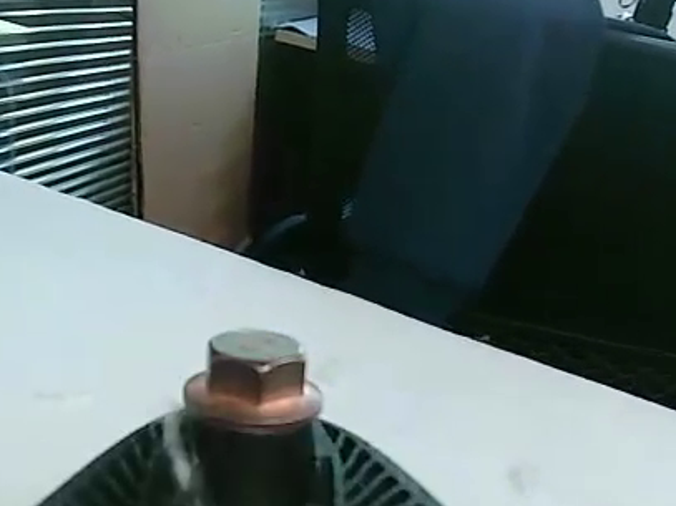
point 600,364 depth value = 63.6 centimetres
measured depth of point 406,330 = 42.5 centimetres
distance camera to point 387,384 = 37.3 centimetres
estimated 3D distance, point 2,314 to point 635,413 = 32.8 centimetres
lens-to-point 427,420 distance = 35.4 centimetres
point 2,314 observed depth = 35.7 centimetres
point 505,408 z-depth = 37.8 centimetres
